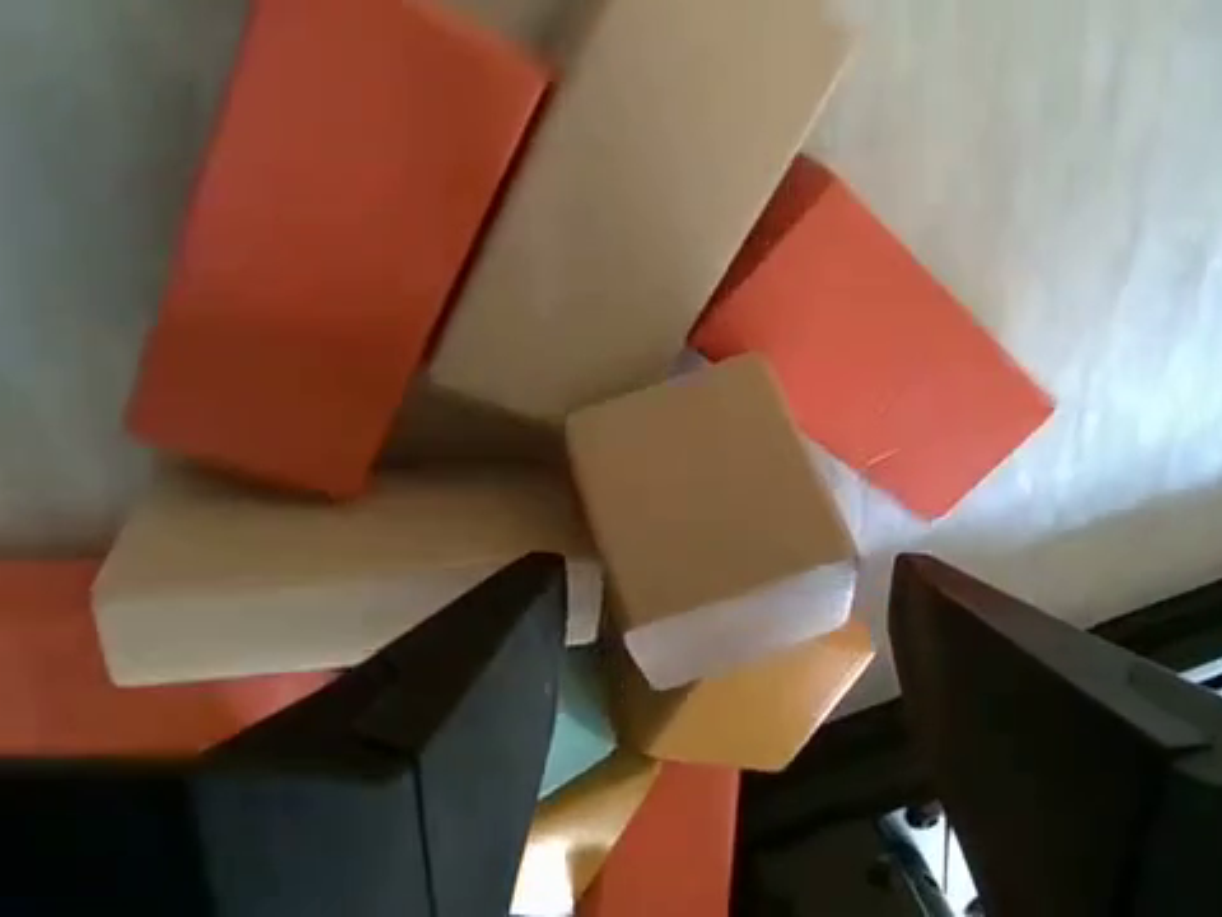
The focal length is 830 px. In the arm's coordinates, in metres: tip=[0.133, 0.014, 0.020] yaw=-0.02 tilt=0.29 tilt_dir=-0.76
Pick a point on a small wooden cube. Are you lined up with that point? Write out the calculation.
Small wooden cube: at (711, 520)
Going straight down, the gripper lands at: (727, 603)
Error right in the picture: about -0.005 m
Error up in the picture: about 0.019 m
Picture right, in the arm's axes = (cos(yaw), sin(yaw)) = (cos(-0.02), sin(-0.02)) = (1.000, -0.020)
Picture up, in the arm's axes = (-sin(yaw), cos(yaw)) = (0.020, 1.000)
Move = error right * picture right + error up * picture up = -0.005 * (1.000, -0.020) + 0.019 * (0.020, 1.000) = (-0.005, 0.019) m
New position = tip + move = (0.133, 0.014) + (-0.005, 0.019) = (0.128, 0.033) m
Distance to move = sqrt((-0.005)^2 + 0.019^2) = 0.01965 m
Lined up (within 0.02 m)? 0.01965 < 0.02, so yes
